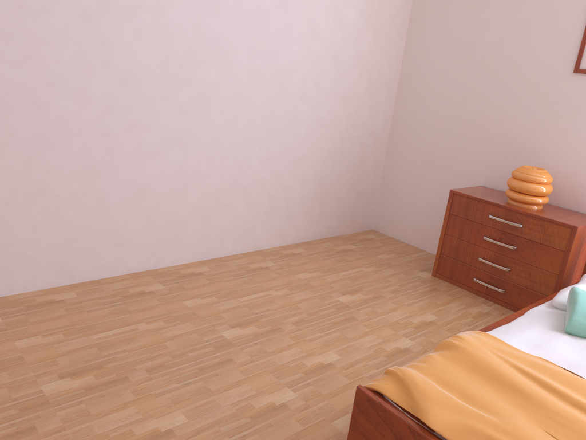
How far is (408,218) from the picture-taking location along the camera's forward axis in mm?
4137

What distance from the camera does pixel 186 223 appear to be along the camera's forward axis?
10.3 feet

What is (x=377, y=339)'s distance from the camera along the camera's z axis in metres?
2.59

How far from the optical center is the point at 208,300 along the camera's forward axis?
2.78 m

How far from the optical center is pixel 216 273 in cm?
313

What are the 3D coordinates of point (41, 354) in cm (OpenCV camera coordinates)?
(-105, 56, 212)

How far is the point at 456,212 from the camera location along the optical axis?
3.35 m

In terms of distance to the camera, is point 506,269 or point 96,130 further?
point 506,269

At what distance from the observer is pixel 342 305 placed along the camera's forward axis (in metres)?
2.92

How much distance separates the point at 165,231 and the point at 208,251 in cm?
37

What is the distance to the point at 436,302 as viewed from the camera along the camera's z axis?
3112 mm

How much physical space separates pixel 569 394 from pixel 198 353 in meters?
1.46

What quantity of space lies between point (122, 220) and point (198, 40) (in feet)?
3.57

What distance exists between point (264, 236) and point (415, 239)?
1.30 meters

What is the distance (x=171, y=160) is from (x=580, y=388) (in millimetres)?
2268

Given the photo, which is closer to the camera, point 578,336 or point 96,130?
point 578,336

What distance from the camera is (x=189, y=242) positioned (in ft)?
10.5

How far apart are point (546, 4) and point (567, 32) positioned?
23 cm

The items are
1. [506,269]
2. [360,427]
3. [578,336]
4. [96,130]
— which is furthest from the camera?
[506,269]

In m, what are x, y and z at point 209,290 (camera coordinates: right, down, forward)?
(-0.47, 0.40, 2.89)

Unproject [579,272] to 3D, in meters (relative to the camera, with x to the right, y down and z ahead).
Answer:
(1.72, 0.32, 3.06)

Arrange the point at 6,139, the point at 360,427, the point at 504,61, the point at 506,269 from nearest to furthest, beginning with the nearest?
the point at 360,427
the point at 6,139
the point at 506,269
the point at 504,61

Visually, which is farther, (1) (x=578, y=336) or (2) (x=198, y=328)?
(2) (x=198, y=328)
